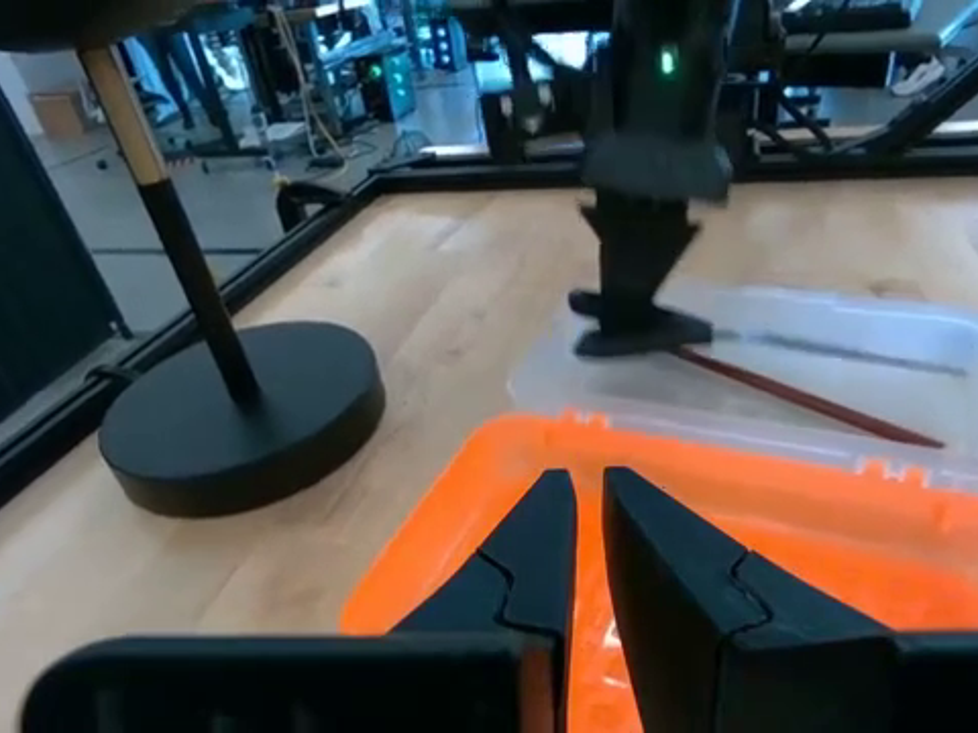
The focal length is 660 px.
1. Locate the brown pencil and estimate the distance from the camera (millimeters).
805,398, 340 mm
